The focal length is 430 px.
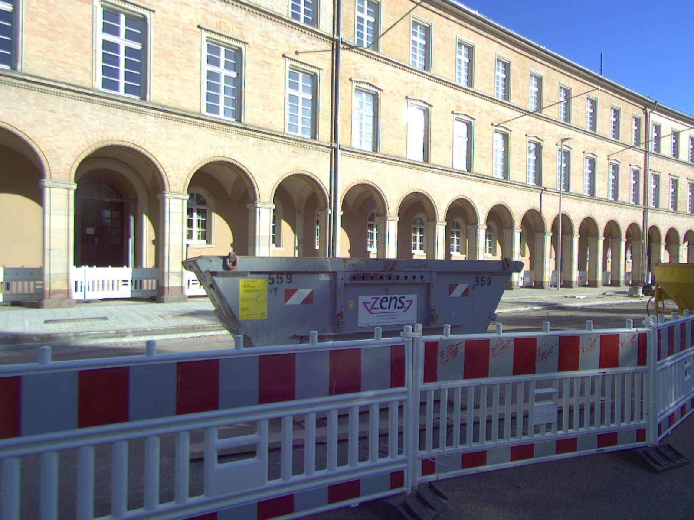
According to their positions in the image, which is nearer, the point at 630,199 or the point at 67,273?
the point at 67,273

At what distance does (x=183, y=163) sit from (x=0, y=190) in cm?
570

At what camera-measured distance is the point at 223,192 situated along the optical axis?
59.4 feet

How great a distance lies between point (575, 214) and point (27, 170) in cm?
2871

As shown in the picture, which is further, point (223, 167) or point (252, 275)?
point (223, 167)

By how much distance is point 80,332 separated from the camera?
29.3 ft

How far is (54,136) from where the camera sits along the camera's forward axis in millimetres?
12130

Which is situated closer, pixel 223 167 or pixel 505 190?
pixel 223 167

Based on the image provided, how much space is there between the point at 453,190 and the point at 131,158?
47.1 ft

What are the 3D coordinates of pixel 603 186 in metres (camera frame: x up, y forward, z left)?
(4.97, 29.37, -18.02)

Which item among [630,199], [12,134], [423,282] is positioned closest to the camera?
[423,282]

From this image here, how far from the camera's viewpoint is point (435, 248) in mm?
20810

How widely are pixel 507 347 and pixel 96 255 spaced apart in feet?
53.5

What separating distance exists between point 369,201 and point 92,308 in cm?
1405

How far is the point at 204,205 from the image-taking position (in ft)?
58.7

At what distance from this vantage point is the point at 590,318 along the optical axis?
1364cm

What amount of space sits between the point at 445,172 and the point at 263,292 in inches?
739

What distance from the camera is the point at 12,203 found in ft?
46.4

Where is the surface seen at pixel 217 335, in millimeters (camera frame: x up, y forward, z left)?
(-1650, 9863, 2942)

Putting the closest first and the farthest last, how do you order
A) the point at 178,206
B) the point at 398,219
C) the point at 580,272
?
1. the point at 178,206
2. the point at 398,219
3. the point at 580,272

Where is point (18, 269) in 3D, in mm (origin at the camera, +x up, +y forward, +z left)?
(-277, 12563, 9373)

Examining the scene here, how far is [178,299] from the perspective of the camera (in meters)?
14.0

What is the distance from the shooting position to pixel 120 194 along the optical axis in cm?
1784
